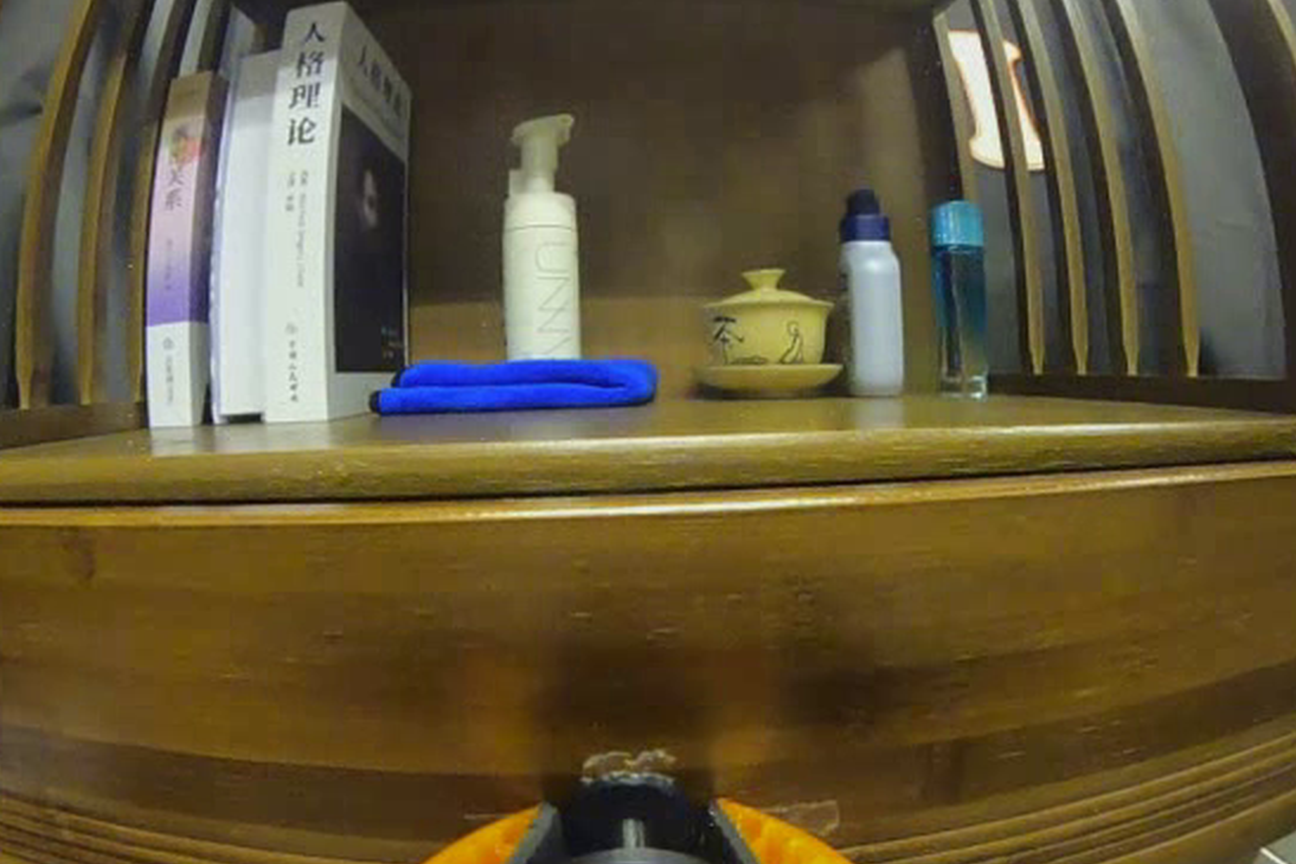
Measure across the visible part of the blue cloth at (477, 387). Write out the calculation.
Actual size ≈ 14.5 cm
Opposite edges: (377, 390), (656, 382)
Size in pixels = √((656 - 377)² + (390 - 382)²) = 279 px
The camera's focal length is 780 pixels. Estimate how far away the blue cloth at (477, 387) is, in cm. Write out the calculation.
Depth = focal length · actual size / size in pixels = 780 · 14.5 / 279 = 40.5 cm
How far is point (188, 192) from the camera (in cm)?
34.9
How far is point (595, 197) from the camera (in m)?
0.520
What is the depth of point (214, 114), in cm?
34.7
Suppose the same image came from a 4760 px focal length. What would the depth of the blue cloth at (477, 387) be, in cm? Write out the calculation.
Depth = focal length · actual size / size in pixels = 4760 · 14.5 / 279 = 247.4 cm
